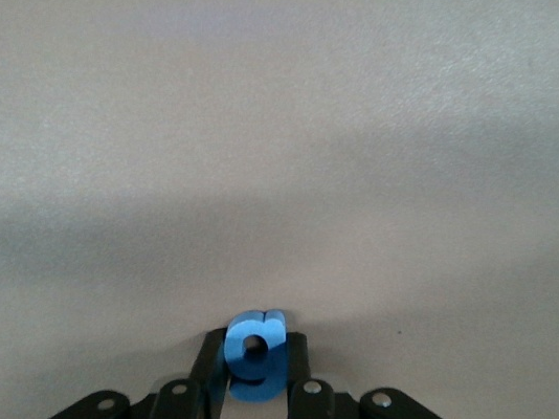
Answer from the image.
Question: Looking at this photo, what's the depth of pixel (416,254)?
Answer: 15.5 cm

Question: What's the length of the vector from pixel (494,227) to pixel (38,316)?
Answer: 18.0 cm

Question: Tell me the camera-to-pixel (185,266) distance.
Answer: 15.6 cm

